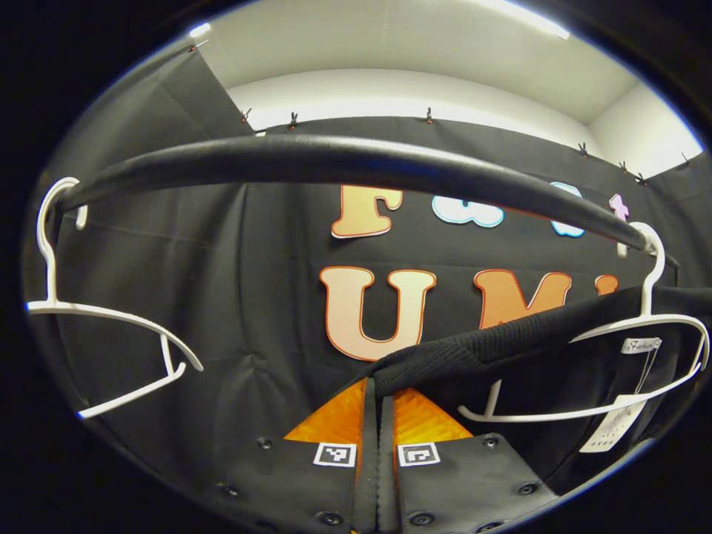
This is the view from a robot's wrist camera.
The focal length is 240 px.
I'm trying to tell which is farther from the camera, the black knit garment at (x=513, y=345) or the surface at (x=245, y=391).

the surface at (x=245, y=391)

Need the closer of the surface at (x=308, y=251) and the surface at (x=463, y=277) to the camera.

the surface at (x=463, y=277)

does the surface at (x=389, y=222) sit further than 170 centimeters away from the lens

no

